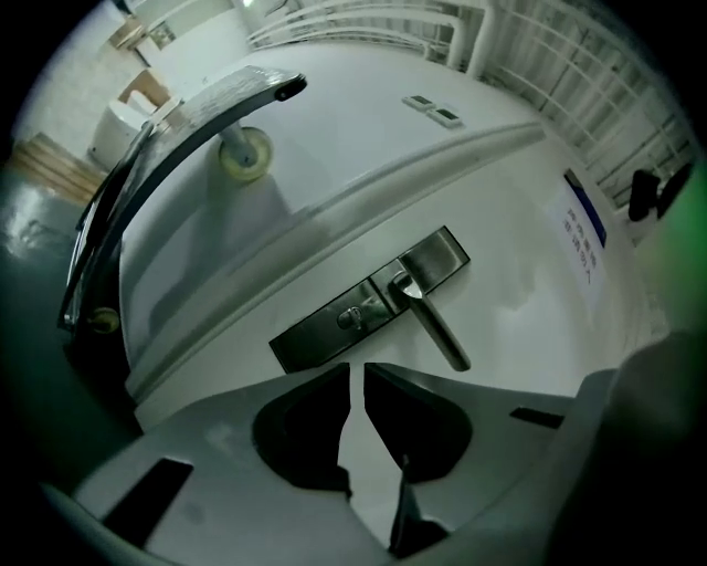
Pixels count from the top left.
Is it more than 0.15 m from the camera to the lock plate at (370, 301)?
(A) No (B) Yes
B
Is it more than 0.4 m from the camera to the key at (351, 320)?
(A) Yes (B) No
B
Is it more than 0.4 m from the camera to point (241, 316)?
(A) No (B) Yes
A
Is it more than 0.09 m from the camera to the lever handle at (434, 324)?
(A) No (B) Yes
B
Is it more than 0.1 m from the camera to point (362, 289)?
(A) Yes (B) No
A
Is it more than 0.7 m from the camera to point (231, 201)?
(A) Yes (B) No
B
